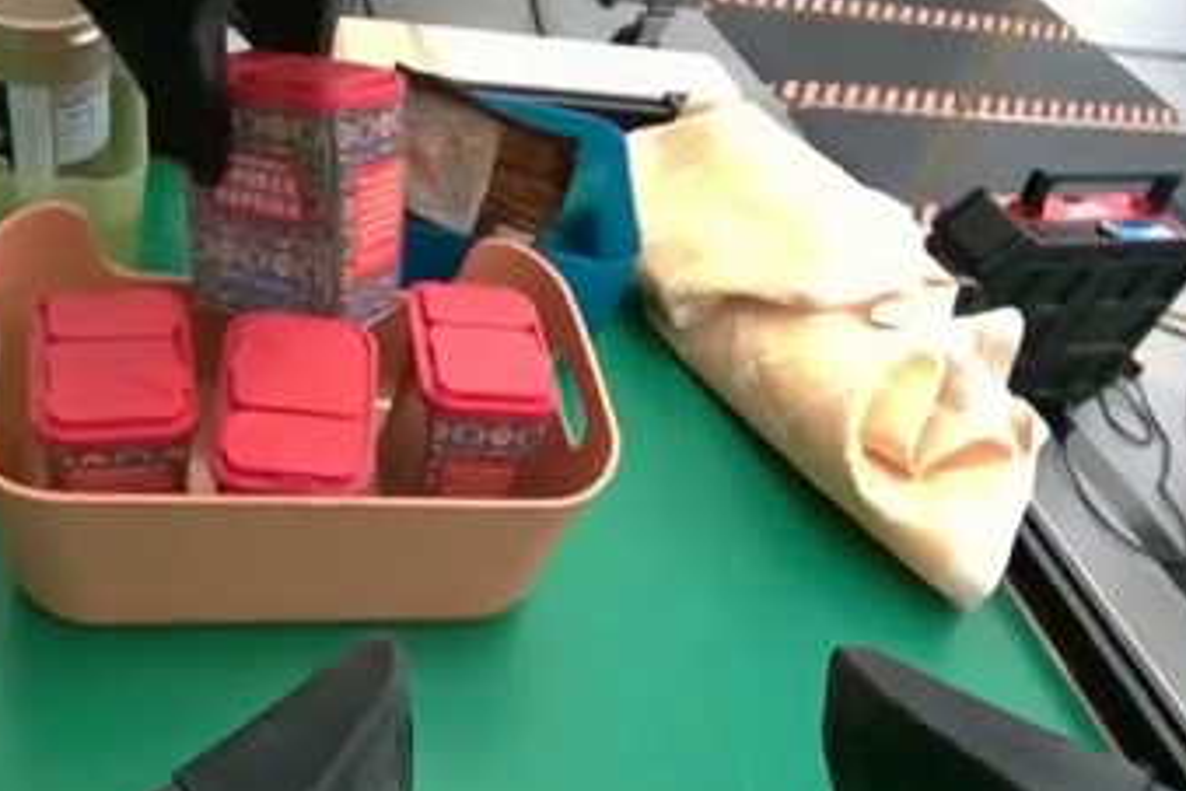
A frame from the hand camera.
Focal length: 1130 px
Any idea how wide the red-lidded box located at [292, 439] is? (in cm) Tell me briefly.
roughly 4.7 centimetres
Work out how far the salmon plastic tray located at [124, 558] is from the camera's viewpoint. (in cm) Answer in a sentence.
I'd estimate 33.3 centimetres.
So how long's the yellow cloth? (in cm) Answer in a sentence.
It comes to about 26.9 centimetres.
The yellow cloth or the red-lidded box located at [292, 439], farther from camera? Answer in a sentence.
The more distant is the yellow cloth.
